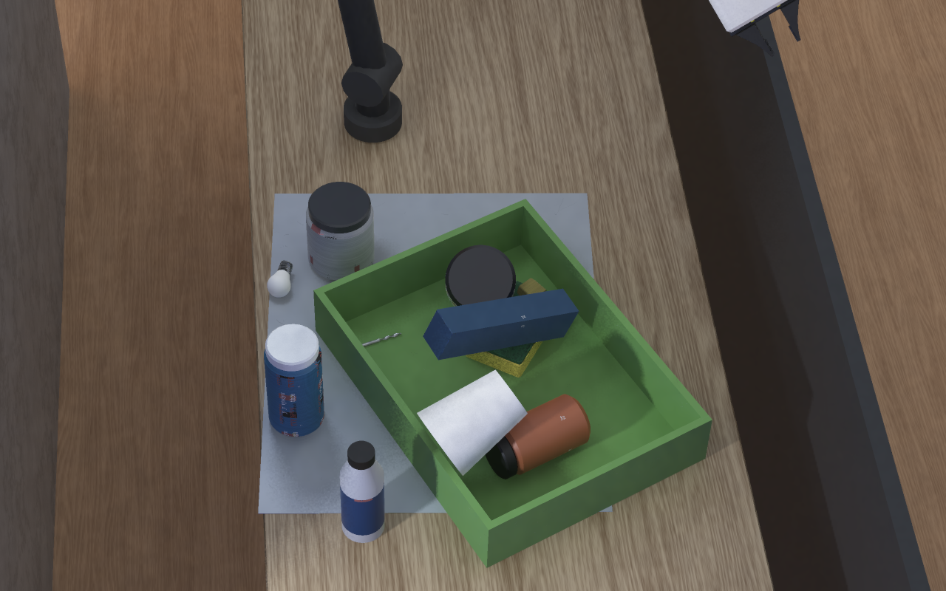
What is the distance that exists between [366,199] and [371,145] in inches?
8.60

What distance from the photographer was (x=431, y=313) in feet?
8.573

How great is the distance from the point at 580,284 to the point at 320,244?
12.68 inches

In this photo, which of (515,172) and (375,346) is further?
(515,172)

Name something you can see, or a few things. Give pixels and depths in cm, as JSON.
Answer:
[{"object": "bulb", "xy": [281, 280], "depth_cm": 260.9}]

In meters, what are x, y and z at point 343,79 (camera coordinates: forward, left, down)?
(2.741, 0.167, -0.279)

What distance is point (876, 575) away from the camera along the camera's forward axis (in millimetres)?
2302

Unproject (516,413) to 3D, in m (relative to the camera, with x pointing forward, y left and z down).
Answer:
(2.374, -0.048, 0.132)

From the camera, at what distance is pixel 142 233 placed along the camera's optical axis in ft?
12.635

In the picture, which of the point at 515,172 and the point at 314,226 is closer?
the point at 314,226

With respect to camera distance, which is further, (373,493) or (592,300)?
(592,300)

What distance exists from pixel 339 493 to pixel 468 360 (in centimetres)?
24.5

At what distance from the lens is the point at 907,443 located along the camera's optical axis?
3580 mm

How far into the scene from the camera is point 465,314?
2446mm

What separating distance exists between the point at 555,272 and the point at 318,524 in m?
0.457

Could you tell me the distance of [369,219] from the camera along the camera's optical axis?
8.535 feet

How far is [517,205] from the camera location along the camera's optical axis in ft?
8.648

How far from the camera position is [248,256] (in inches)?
150.38
